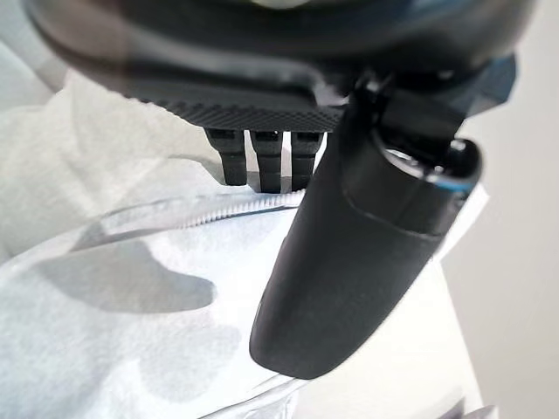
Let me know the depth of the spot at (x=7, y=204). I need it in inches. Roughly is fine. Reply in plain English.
The spot at (x=7, y=204) has a depth from the camera of 7 in.
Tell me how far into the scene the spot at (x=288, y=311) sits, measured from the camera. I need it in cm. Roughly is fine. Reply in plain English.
The range from the camera to the spot at (x=288, y=311) is 8 cm.
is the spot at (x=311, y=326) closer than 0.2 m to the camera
Yes.
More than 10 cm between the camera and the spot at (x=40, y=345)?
Yes.
